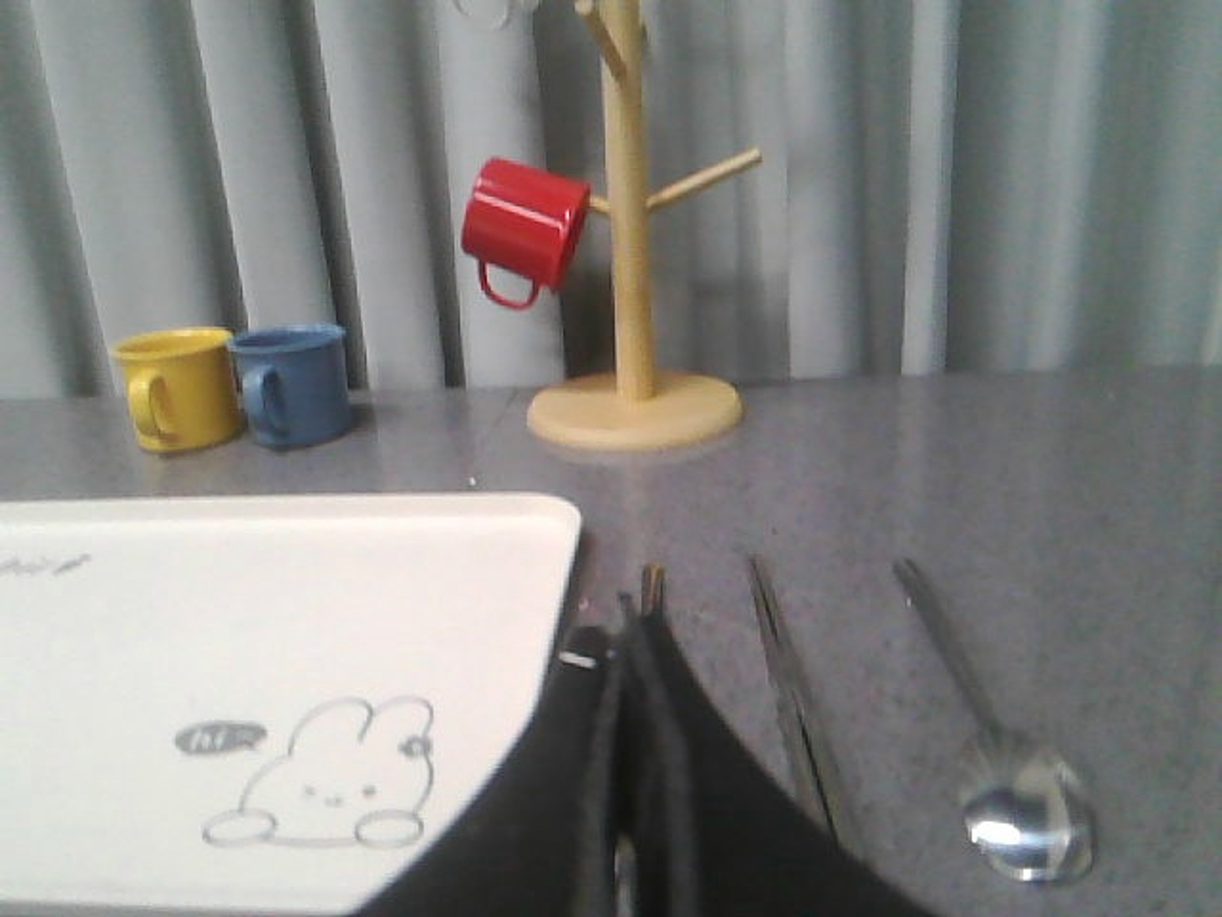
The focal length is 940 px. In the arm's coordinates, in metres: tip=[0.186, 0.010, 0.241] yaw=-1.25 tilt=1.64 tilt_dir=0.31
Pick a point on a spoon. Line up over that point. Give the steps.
Spoon: at (1024, 803)
Going straight down, the gripper lands: below the picture
Gap right in the picture: about 0.111 m
Gap up in the picture: about 0.136 m
Picture right, in the arm's axes = (cos(yaw), sin(yaw)) = (cos(-1.25), sin(-1.25)) = (0.315, -0.949)
Picture up, in the arm's axes = (-sin(yaw), cos(yaw)) = (0.949, 0.315)
Move = gap right * picture right + gap up * picture up = 0.111 * (0.315, -0.949) + 0.136 * (0.949, 0.315) = (0.164, -0.062) m
New position = tip + move = (0.186, 0.010) + (0.164, -0.062) = (0.350, -0.052) m
Length of the move = sqrt(0.164^2 + (-0.062)^2) = 0.175 m
Lined up before moving (within 0.02 m)? 0.175 >= 0.02, so no
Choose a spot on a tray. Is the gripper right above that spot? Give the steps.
Tray: at (260, 696)
Going straight down, the gripper lands: below the picture
Gap right in the picture: about -0.140 m
Gap up in the picture: about 0.204 m
Picture right, in the arm's axes = (cos(yaw), sin(yaw)) = (cos(-1.25), sin(-1.25)) = (0.315, -0.949)
Picture up, in the arm's axes = (-sin(yaw), cos(yaw)) = (0.949, 0.315)
Move = gap right * picture right + gap up * picture up = -0.140 * (0.315, -0.949) + 0.204 * (0.949, 0.315) = (0.149, 0.197) m
New position = tip + move = (0.186, 0.010) + (0.149, 0.197) = (0.335, 0.207) m
Length of the move = sqrt(0.149^2 + 0.197^2) = 0.247 m
Lined up (within 0.02 m)? 0.247 >= 0.02, so no
